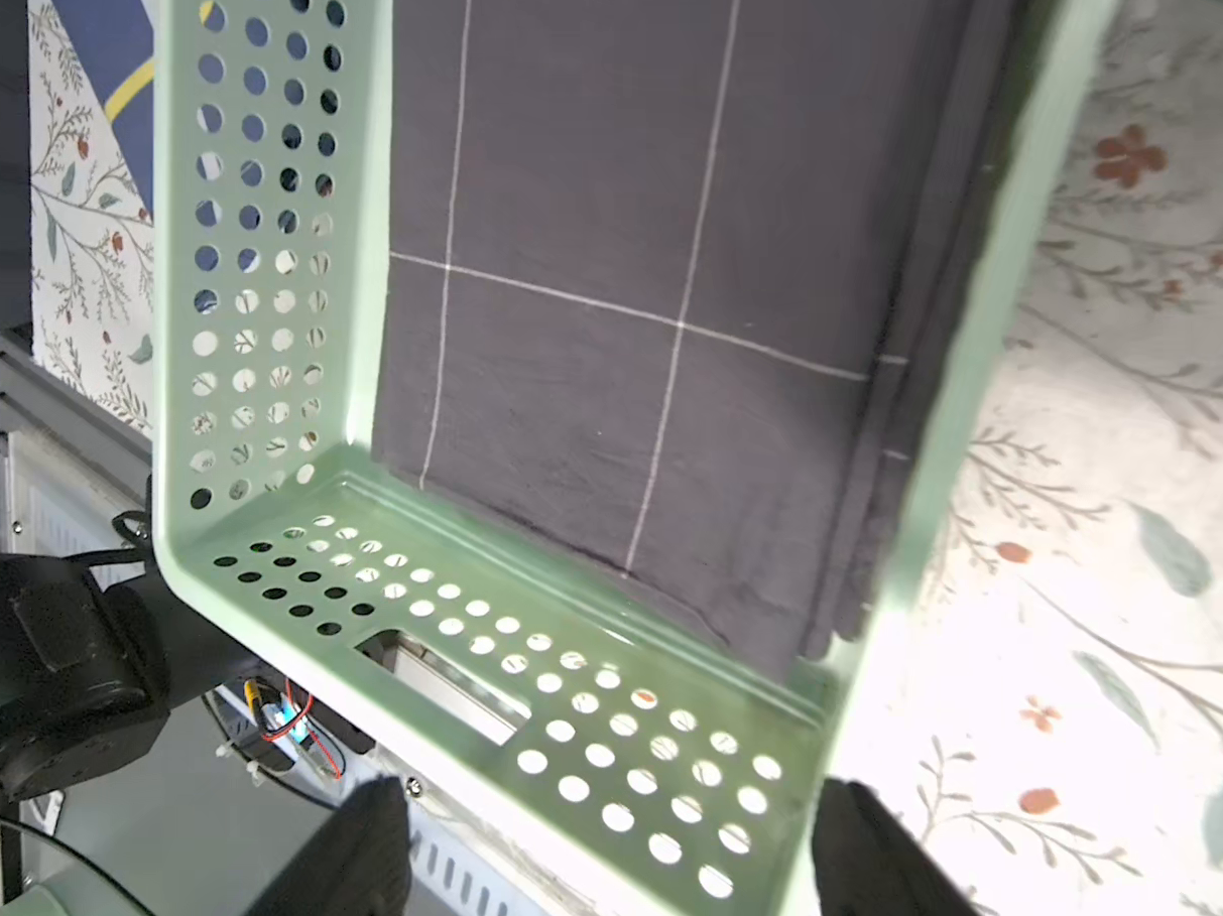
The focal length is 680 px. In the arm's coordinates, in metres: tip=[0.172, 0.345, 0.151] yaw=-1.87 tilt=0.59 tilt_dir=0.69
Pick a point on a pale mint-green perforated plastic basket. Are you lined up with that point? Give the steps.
Pale mint-green perforated plastic basket: pixel (656, 772)
Spot straight below the gripper: (842, 541)
Offset right in the image: about -0.042 m
Offset up in the image: about -0.062 m
Image right, in the arm's axes = (cos(yaw), sin(yaw)) = (cos(-1.87), sin(-1.87)) = (-0.295, -0.956)
Image up, in the arm's axes = (-sin(yaw), cos(yaw)) = (0.956, -0.295)
Move = offset right * image right + offset up * image up = -0.042 * (-0.295, -0.956) + (-0.062) * (0.956, -0.295) = (-0.047, 0.058) m
New position = tip + move = (0.172, 0.345) + (-0.047, 0.058) = (0.125, 0.403) m
Length of the move = sqrt((-0.047)^2 + 0.058^2) = 0.075 m
Lined up (within 0.02 m)? 0.075 >= 0.02, so no
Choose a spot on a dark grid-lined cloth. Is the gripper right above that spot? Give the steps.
Dark grid-lined cloth: pixel (703, 28)
Spot straight below the gripper: (842, 541)
Offset right in the image: about -0.035 m
Offset up in the image: about 0.137 m
Image right, in the arm's axes = (cos(yaw), sin(yaw)) = (cos(-1.87), sin(-1.87)) = (-0.295, -0.956)
Image up, in the arm's axes = (-sin(yaw), cos(yaw)) = (0.956, -0.295)
Move = offset right * image right + offset up * image up = -0.035 * (-0.295, -0.956) + 0.137 * (0.956, -0.295) = (0.141, -0.007) m
New position = tip + move = (0.172, 0.345) + (0.141, -0.007) = (0.313, 0.338) m
Length of the move = sqrt(0.141^2 + (-0.007)^2) = 0.141 m
Lined up (within 0.02 m)? 0.141 >= 0.02, so no
